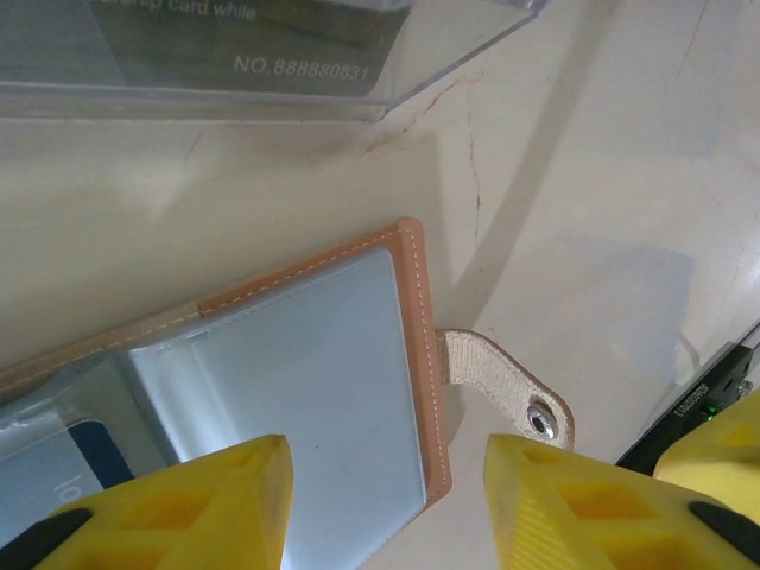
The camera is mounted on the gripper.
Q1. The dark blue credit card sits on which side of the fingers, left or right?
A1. Left

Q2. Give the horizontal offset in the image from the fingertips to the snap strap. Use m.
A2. Right by 0.036 metres

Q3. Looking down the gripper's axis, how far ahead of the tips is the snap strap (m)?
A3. 0.030 metres

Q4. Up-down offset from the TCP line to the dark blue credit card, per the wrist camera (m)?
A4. Up by 0.009 metres

